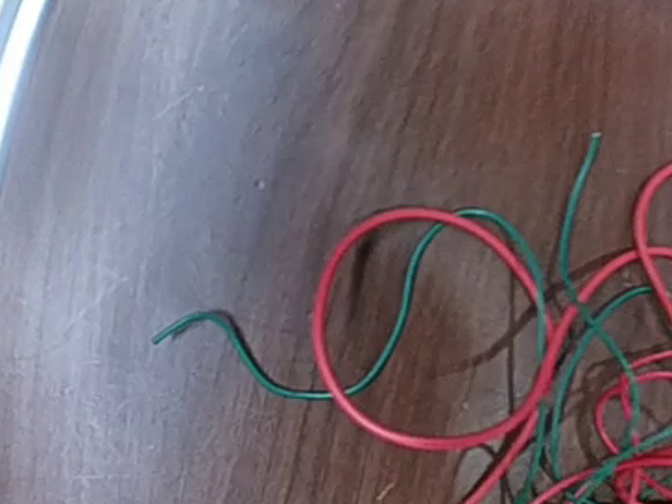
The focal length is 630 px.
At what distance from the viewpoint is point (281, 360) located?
19.3cm

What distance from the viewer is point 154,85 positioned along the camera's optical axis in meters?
0.195

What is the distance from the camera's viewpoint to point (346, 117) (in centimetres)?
19.5

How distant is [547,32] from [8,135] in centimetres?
18.9

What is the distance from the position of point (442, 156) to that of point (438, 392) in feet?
0.246

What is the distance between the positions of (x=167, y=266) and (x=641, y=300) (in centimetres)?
15.7

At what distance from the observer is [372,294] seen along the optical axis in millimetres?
194

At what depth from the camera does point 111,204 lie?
194 mm

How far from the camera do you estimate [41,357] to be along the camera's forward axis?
0.192 m

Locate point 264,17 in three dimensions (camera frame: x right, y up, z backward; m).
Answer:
(-0.025, 0.076, -0.196)

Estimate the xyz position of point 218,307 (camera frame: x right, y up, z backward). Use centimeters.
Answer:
(-3.7, -1.7, -19.3)

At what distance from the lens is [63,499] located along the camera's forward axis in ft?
0.627

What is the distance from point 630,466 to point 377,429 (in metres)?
0.088

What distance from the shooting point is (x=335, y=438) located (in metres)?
0.193

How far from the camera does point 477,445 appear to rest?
0.632ft

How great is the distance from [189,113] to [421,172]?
7.7 centimetres

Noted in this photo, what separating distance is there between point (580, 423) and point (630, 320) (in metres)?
0.039

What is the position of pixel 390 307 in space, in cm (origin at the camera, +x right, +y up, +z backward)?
(1.7, -1.7, -19.4)
